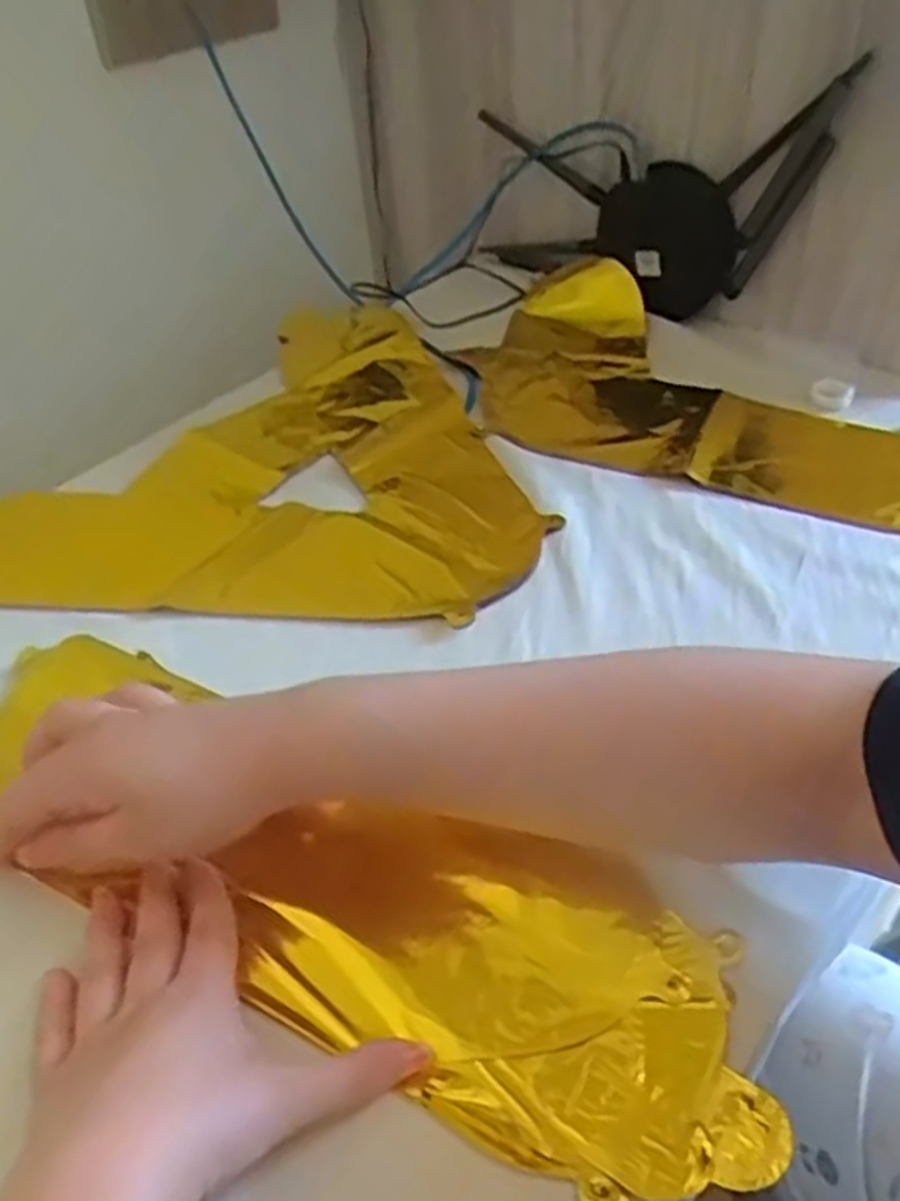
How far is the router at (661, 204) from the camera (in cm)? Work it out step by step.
Edges: (478, 116), (874, 57)
Real span ~ 32.1 cm
Apparent span = sqrt((874 - 478)**2 + (116 - 57)**2) = 400 px
Focal length ~ 940 px
Depth = focal length * real span / apparent span = 940 * 32.1 / 400 = 75.4 cm
